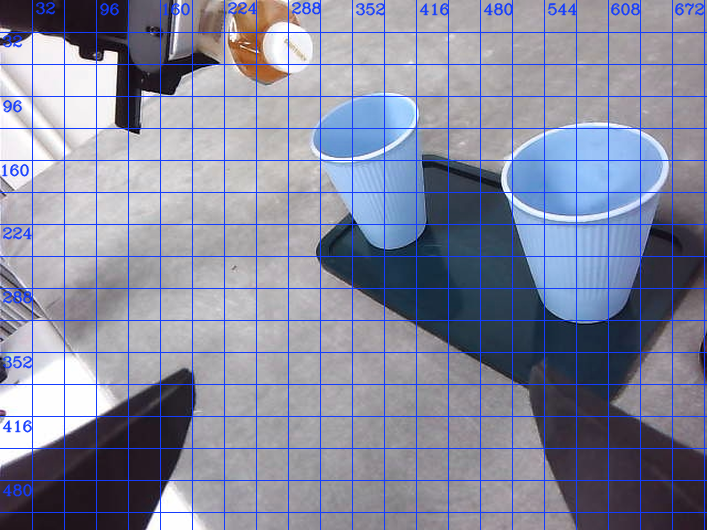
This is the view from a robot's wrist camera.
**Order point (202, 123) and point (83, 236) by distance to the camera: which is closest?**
point (83, 236)

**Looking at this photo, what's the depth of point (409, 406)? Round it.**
0.33 metres

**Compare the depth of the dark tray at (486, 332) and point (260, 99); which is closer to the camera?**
the dark tray at (486, 332)

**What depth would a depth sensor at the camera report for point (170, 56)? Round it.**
0.32 metres

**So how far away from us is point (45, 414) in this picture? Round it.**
0.42 metres

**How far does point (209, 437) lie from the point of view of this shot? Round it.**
0.36 metres

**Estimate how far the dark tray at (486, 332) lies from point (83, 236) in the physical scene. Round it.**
0.50 metres

